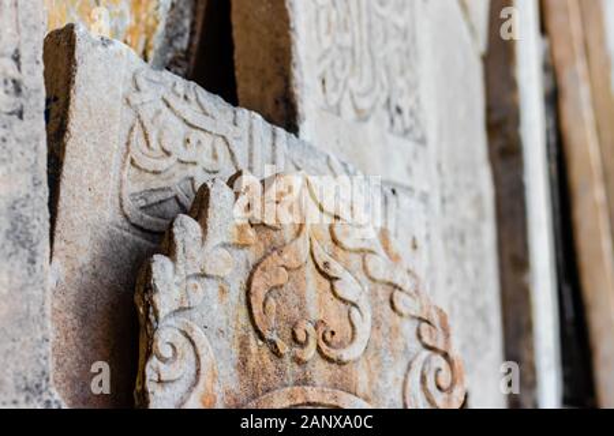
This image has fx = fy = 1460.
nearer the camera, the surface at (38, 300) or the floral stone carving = the surface at (38, 300)
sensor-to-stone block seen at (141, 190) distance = 1.79 meters
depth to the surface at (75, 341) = 1.67 meters
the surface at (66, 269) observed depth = 1.68 meters
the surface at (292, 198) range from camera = 1.80 meters
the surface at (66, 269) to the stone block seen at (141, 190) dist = 0.16 meters
